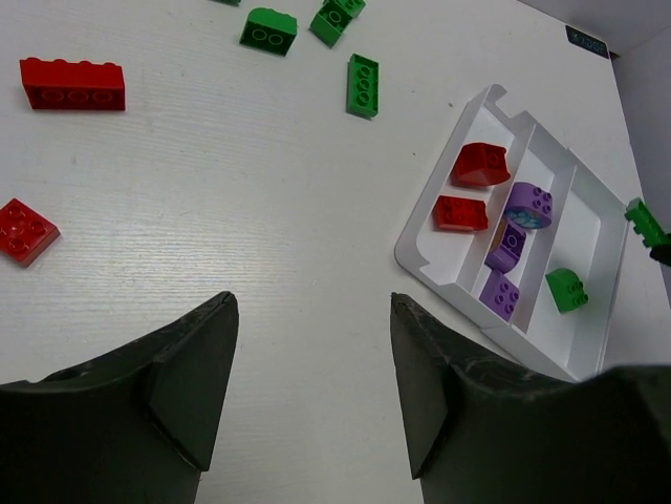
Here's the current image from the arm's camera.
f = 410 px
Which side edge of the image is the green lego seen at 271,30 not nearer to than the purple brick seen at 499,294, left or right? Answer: right
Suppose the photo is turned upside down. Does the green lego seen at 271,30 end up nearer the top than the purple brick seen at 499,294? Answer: no
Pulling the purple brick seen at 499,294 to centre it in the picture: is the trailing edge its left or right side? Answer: right
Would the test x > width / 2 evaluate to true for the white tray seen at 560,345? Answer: yes
